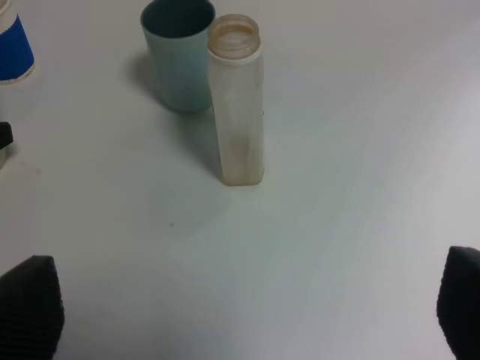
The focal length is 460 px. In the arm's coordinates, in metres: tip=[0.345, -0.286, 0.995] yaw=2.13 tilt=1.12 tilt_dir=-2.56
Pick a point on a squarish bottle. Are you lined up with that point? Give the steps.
Squarish bottle: pixel (238, 105)
Going straight down, the gripper lands: below the image
Error right in the image ≈ -0.001 m
Error up in the image ≈ 0.205 m
Image right, in the arm's axes = (cos(yaw), sin(yaw)) = (cos(2.13), sin(2.13)) = (-0.531, 0.848)
Image up, in the arm's axes = (-sin(yaw), cos(yaw)) = (-0.848, -0.531)
Move = error right × image right + error up × image up = -0.001 × (-0.531, 0.848) + 0.205 × (-0.848, -0.531) = (-0.173, -0.110) m
Target = tip + move = (0.345, -0.286) + (-0.173, -0.110) = (0.172, -0.396) m
Distance to move = √((-0.173)² + (-0.110)²) = 0.205 m
Lined up (within 0.02 m)? 0.205 ≥ 0.02, so no
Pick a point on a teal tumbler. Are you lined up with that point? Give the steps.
Teal tumbler: pixel (178, 52)
Going straight down, the gripper lands: below the image
Error right in the image ≈ -0.054 m
Error up in the image ≈ 0.298 m
Image right, in the arm's axes = (cos(yaw), sin(yaw)) = (cos(2.13), sin(2.13)) = (-0.531, 0.848)
Image up, in the arm's axes = (-sin(yaw), cos(yaw)) = (-0.848, -0.531)
Move = error right × image right + error up × image up = -0.054 × (-0.531, 0.848) + 0.298 × (-0.848, -0.531) = (-0.224, -0.204) m
Target = tip + move = (0.345, -0.286) + (-0.224, -0.204) = (0.121, -0.490) m
Distance to move = √((-0.224)² + (-0.204)²) = 0.303 m
Lined up (within 0.02 m)? 0.303 ≥ 0.02, so no
